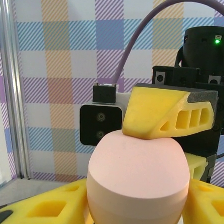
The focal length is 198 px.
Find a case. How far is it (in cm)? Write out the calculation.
Position in the image: (138, 181)
Endpoints: (86, 182), (189, 182)
Span in pixels = 189 − 86 = 103 px
Actual span ≈ 3.7 cm
Depth = focal length × actual span ÷ span in pixels = 198 × 3.7 ÷ 103 = 7.1 cm
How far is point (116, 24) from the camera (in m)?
0.599
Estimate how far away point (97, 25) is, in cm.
60.7
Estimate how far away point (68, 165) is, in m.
0.720
